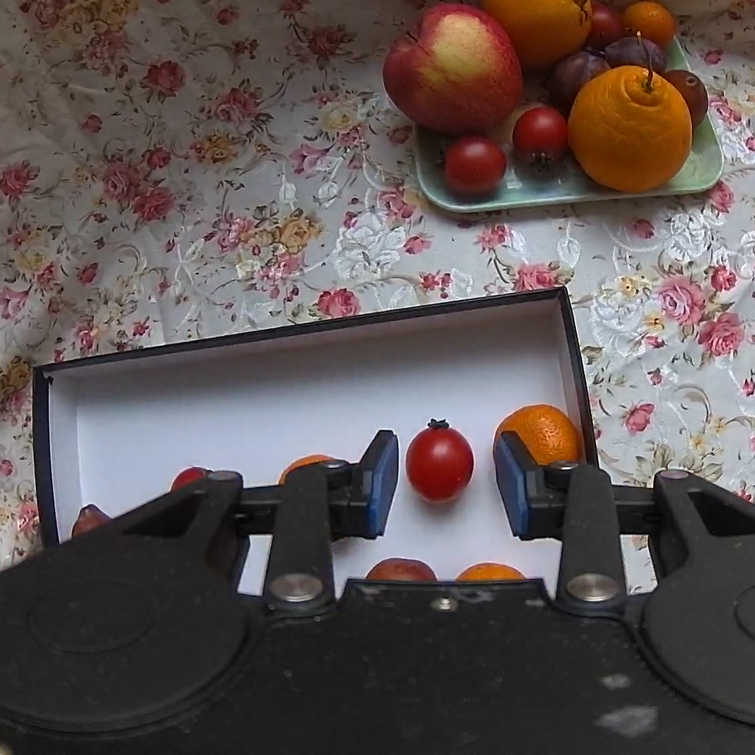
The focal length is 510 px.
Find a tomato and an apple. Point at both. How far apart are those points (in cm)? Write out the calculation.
Tomato: pixel (439, 464), depth ≈ 21.2 cm
Apple: pixel (453, 68), depth ≈ 22.5 cm
Difference in the image plane ≈ 18.4 cm
Depth difference = 22.5 − 21.2 = 1.3 cm
Distance = √(difference in the image plane² + depth difference²) = √(18.4² + 1.3²) = 18.4 cm
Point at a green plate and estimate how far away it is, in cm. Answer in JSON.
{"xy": [570, 187], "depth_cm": 27.1}
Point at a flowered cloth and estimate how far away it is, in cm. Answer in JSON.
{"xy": [164, 180], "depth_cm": 28.7}
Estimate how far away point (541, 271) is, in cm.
26.3
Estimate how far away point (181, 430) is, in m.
0.26
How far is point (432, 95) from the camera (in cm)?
23.5
